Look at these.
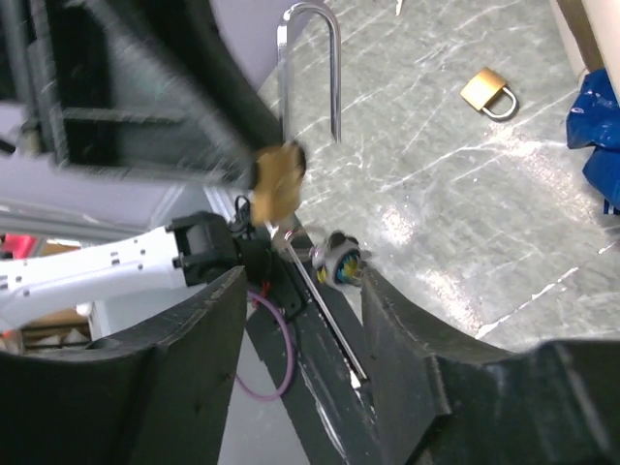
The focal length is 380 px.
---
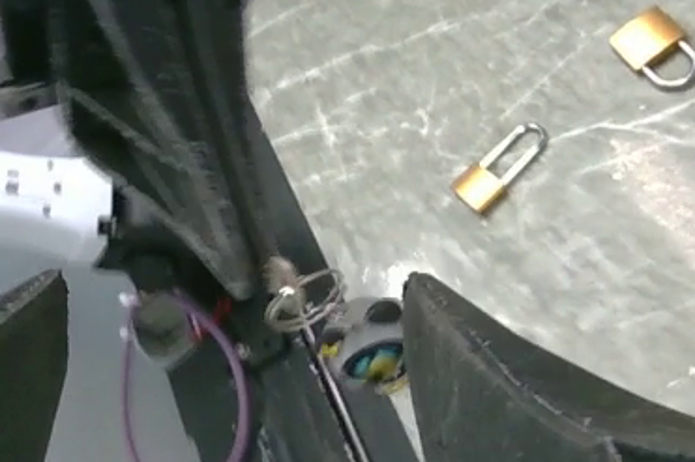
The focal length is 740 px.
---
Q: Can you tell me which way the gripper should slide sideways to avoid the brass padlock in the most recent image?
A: Left
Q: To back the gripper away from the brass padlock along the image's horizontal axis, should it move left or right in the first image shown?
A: Left
